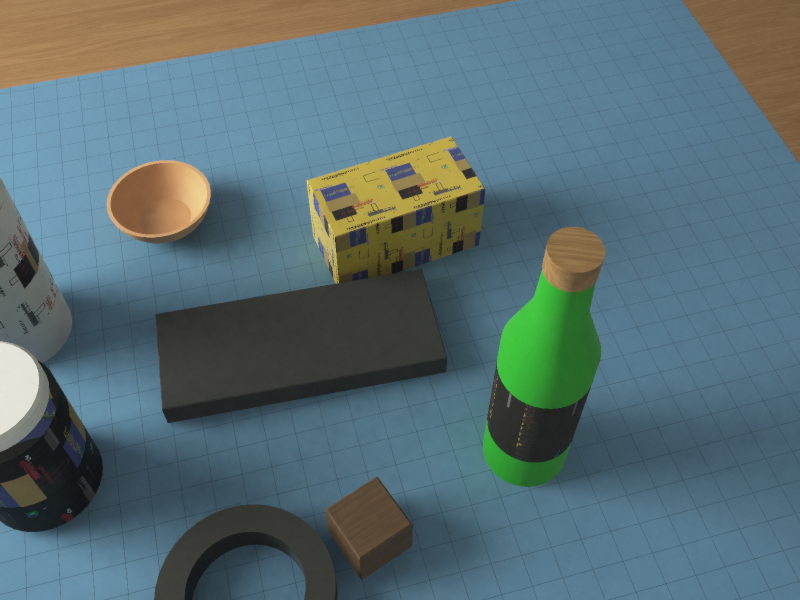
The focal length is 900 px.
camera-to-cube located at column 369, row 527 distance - 57.4 centimeters.
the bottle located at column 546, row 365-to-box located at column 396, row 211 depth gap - 17.5 centimeters.
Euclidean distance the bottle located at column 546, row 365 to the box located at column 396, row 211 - 22.2 centimeters.
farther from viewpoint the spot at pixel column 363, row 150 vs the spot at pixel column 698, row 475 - The spot at pixel column 363, row 150.
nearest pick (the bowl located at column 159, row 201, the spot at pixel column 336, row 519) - The spot at pixel column 336, row 519.
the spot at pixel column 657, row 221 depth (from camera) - 77.5 centimeters.
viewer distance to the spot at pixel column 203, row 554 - 58.3 centimeters.
